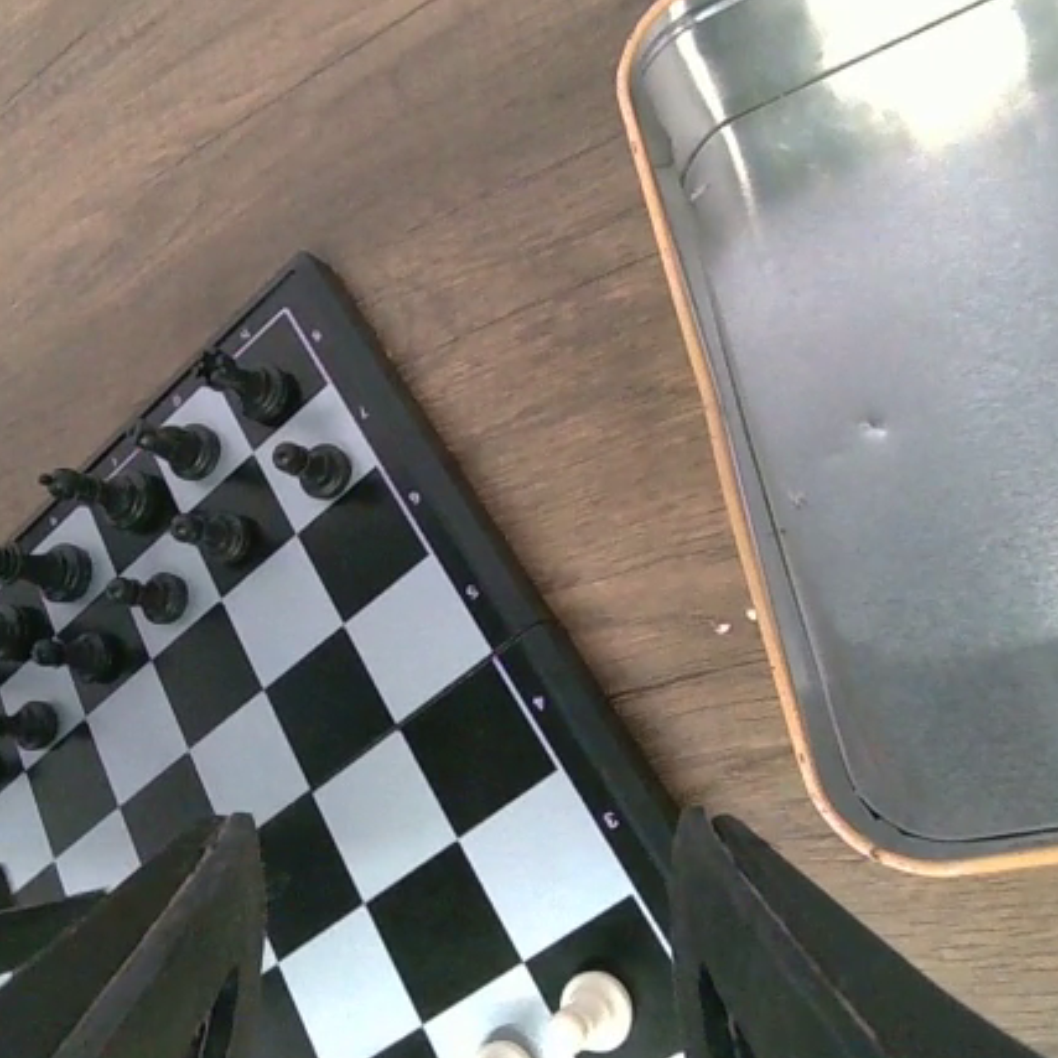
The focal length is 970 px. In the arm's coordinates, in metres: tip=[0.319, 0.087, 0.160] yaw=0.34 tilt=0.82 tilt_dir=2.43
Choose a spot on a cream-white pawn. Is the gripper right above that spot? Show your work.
Cream-white pawn: pixel (593, 1019)
Going straight down, the gripper lands at: (766, 819)
Offset right in the image ~ -0.033 m
Offset up in the image ~ -0.040 m
Image right, in the arm's axes = (cos(yaw), sin(yaw)) = (cos(0.34), sin(0.34)) = (0.943, 0.333)
Image up, in the arm's axes = (-sin(yaw), cos(yaw)) = (-0.333, 0.943)
Move = offset right * image right + offset up * image up = -0.033 * (0.943, 0.333) + (-0.040) * (-0.333, 0.943) = (-0.018, -0.049) m
New position = tip + move = (0.319, 0.087) + (-0.018, -0.049) = (0.301, 0.038) m
Distance to move = sqrt((-0.018)**2 + (-0.049)**2) = 0.052 m
Lined up (within 0.02 m)? 0.052 >= 0.02, so no
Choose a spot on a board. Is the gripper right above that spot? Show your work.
Board: pixel (367, 687)
Going straight down, the gripper lands at: (766, 819)
Offset right in the image ~ -0.097 m
Offset up in the image ~ 0.032 m
Image right, in the arm's axes = (cos(yaw), sin(yaw)) = (cos(0.34), sin(0.34)) = (0.943, 0.333)
Image up, in the arm's axes = (-sin(yaw), cos(yaw)) = (-0.333, 0.943)
Move = offset right * image right + offset up * image up = -0.097 * (0.943, 0.333) + 0.032 * (-0.333, 0.943) = (-0.102, -0.002) m
New position = tip + move = (0.319, 0.087) + (-0.102, -0.002) = (0.217, 0.085) m
Distance to move = sqrt((-0.102)**2 + (-0.002)**2) = 0.102 m
Lined up (within 0.02 m)? 0.102 >= 0.02, so no
